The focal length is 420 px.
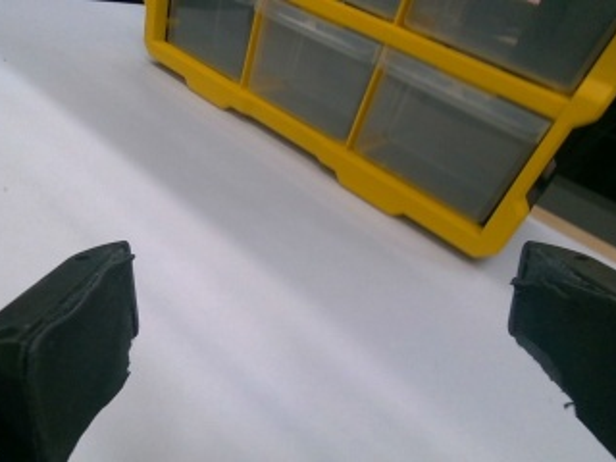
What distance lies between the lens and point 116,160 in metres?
0.27

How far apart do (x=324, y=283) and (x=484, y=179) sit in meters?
0.13

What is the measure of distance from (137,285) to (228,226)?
0.241 ft

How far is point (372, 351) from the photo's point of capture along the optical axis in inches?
8.28

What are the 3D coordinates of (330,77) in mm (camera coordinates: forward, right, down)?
(323, 17, -118)

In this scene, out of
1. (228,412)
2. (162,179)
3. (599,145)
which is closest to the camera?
(228,412)

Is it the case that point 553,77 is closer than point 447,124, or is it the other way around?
point 553,77

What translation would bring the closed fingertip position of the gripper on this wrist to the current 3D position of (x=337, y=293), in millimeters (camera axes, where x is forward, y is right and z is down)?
(124, 13, 27)

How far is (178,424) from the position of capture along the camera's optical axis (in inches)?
5.94

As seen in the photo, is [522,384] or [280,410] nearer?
[280,410]

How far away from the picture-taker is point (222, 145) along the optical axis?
1.093ft

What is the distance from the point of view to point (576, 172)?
142.2 cm

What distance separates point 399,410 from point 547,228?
28.9 centimetres

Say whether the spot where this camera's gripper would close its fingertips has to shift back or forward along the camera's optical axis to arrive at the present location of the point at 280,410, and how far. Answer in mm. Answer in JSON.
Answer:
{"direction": "forward", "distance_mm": 56}

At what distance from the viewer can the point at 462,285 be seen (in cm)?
28.1

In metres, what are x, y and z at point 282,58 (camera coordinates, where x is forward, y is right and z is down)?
(0.343, -0.022, -0.142)

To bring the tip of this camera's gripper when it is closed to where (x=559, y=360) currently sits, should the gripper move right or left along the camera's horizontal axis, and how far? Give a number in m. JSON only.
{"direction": "right", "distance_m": 0.046}

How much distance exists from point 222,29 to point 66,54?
0.499 ft

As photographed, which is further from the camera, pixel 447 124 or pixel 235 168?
pixel 235 168

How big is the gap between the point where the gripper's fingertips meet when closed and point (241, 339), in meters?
0.09

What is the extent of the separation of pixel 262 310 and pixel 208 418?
62 mm

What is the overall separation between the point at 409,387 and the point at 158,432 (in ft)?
0.38

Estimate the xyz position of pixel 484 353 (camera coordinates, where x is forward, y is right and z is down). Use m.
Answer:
(0.236, 0.097, 0.068)

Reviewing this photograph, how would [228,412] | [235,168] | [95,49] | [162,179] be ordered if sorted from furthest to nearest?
[95,49], [235,168], [162,179], [228,412]

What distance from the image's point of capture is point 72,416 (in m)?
0.07

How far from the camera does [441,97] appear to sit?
273mm

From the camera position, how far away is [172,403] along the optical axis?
0.16m
